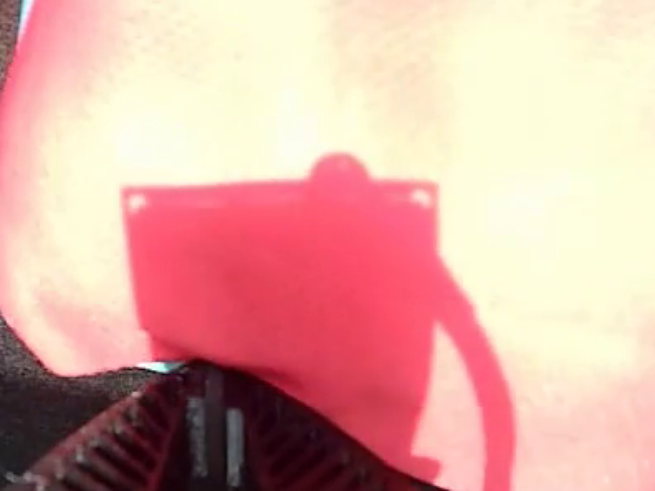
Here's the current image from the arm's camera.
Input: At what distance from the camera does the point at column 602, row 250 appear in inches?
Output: 6.1
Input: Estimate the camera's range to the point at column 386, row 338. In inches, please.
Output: 6.1
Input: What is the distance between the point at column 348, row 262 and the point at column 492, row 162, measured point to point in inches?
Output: 1.3
